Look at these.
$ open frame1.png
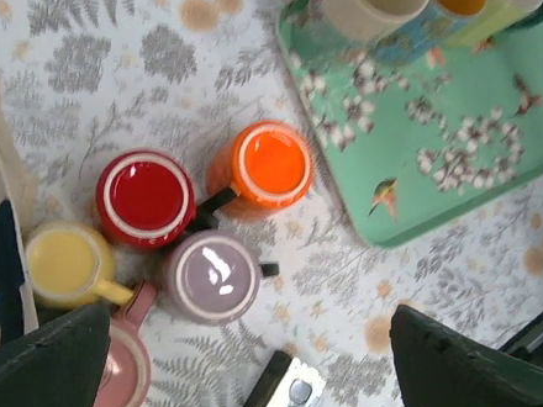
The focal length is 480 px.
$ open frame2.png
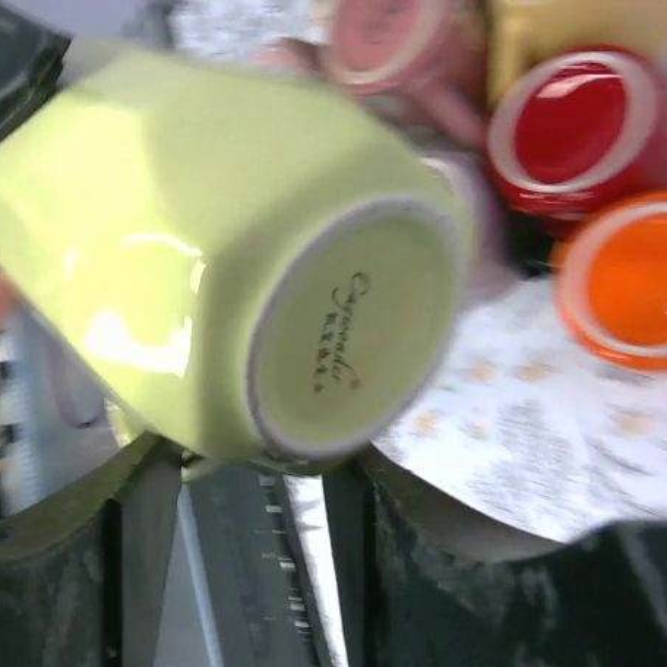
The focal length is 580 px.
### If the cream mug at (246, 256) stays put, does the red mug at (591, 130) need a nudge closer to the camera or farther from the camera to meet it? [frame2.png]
Closer.

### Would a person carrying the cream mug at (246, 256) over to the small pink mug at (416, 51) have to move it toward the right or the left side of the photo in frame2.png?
Right.

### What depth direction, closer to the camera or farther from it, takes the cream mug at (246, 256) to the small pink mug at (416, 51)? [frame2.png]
Farther.

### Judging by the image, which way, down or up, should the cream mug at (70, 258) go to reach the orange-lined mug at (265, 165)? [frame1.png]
Up.

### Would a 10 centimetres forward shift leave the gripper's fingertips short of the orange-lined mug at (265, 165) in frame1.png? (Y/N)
Y.

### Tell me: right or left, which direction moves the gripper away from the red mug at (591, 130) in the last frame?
Left.

